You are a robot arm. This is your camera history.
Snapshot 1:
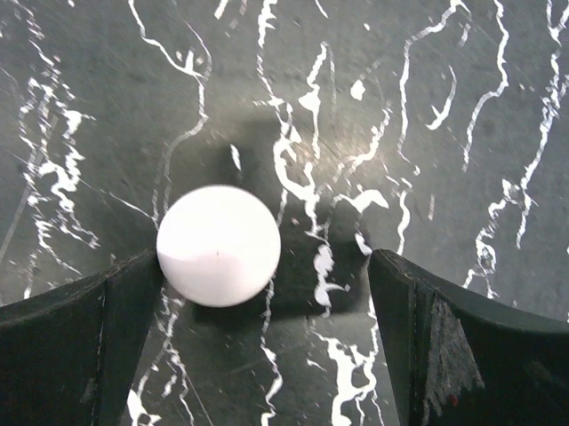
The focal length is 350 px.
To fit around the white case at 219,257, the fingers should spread 0.049 m.
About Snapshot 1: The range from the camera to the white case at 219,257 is 0.134 m.
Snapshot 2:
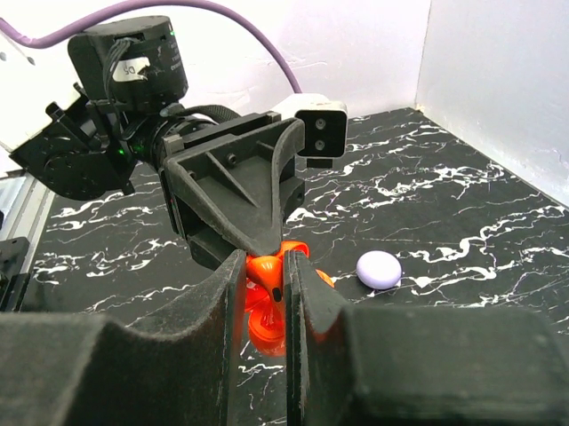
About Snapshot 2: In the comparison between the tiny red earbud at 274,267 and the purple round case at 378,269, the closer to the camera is the tiny red earbud.
